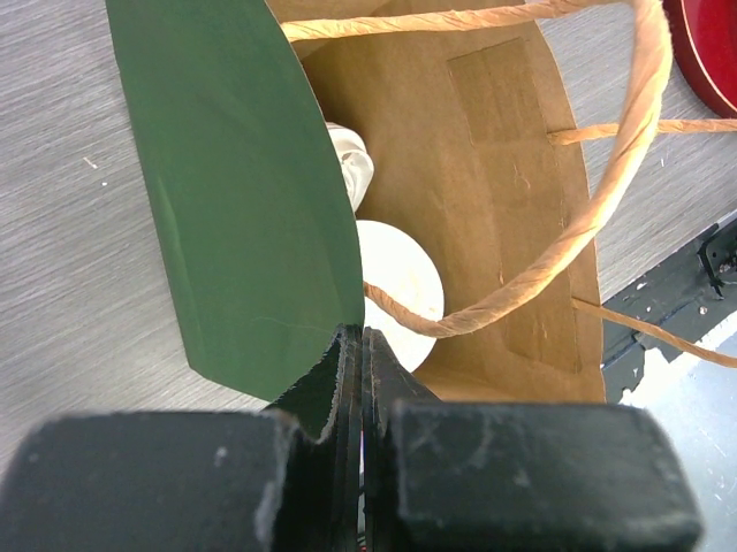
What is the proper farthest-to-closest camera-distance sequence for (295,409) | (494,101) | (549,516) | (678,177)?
1. (678,177)
2. (494,101)
3. (295,409)
4. (549,516)

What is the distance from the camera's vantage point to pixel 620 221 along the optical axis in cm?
47.8

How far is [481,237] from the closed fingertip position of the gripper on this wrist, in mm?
123

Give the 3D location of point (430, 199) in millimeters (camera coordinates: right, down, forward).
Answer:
(36, -47, 269)

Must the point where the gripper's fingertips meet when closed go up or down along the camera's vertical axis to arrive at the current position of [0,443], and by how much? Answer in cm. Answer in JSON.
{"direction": "down", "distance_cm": 10.1}

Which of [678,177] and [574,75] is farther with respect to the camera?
[678,177]

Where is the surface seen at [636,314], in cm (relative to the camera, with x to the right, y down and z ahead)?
(29.0, 3.9, 48.8)

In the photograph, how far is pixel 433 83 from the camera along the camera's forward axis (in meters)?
0.229

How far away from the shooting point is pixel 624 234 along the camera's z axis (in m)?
0.481

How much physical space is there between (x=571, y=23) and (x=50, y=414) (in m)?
0.581

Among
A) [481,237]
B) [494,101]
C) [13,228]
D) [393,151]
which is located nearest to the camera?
[494,101]

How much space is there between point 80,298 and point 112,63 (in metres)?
0.177

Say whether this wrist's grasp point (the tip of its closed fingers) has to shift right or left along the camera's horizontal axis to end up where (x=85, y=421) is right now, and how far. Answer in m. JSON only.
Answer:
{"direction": "left", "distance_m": 0.018}

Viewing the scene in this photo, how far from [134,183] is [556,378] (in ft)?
1.055

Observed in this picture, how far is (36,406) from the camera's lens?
32.9 centimetres

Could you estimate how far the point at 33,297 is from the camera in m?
0.326

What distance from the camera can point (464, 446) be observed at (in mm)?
32

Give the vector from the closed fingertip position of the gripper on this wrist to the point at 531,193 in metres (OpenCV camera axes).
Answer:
(0.080, -0.058, 0.064)

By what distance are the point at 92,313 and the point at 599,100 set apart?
510 mm

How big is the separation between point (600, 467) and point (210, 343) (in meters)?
0.312

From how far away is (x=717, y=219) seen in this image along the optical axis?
520mm

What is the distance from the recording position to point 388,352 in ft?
0.380

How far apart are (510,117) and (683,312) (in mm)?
431

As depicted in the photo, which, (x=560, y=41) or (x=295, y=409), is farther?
(x=560, y=41)

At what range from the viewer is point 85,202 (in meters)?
0.333

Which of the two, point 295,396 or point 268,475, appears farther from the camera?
point 295,396

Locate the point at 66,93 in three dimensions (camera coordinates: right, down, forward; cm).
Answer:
(-22.2, -13.5, 32.6)
